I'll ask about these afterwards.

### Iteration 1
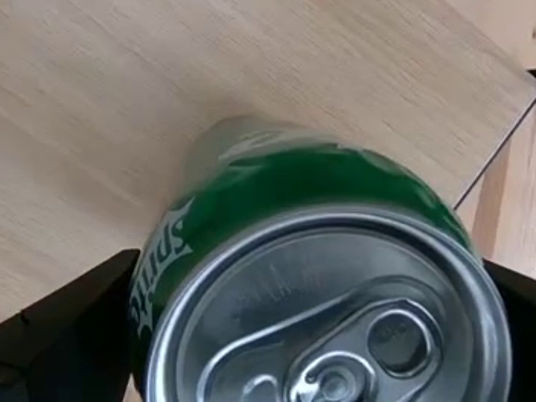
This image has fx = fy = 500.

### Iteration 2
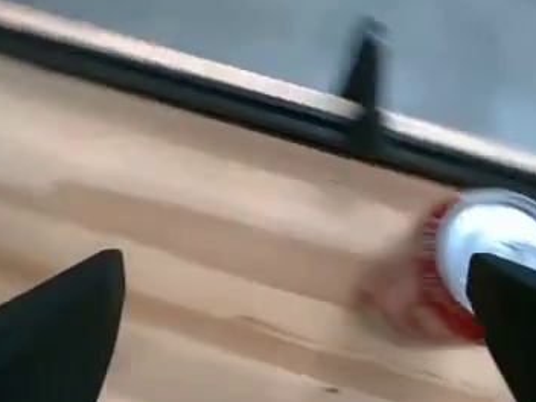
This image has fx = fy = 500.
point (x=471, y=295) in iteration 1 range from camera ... 0.07 m
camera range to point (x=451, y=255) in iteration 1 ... 0.07 m

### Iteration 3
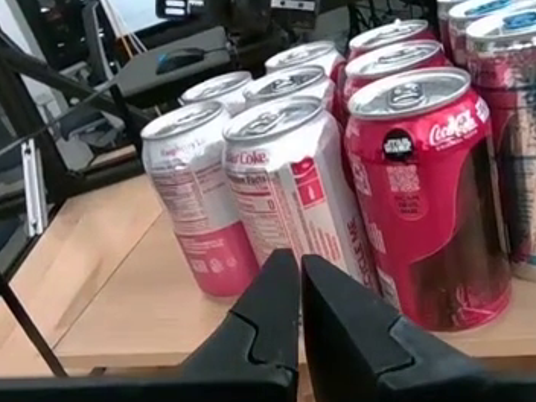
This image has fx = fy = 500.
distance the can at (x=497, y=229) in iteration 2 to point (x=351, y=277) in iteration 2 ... 0.13 m
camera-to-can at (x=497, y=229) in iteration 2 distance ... 0.20 m
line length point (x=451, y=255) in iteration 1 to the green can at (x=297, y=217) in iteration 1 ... 0.02 m
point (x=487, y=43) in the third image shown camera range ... 0.22 m
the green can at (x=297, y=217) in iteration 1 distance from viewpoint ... 0.07 m
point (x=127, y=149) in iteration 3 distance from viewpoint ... 0.86 m
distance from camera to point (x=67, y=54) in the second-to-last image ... 0.33 m
